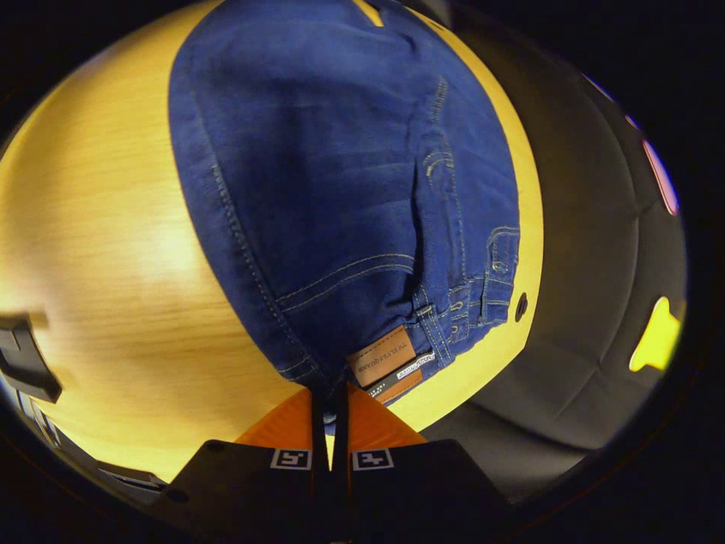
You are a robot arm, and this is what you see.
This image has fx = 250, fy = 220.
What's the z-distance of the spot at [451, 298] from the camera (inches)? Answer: 7.0 inches
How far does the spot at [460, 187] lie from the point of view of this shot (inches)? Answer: 7.1 inches
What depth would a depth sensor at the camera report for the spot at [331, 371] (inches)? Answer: 5.1 inches
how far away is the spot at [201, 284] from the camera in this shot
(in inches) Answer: 3.5 inches
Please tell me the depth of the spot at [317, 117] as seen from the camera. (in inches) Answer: 4.0 inches
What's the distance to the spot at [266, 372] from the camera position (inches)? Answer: 4.5 inches
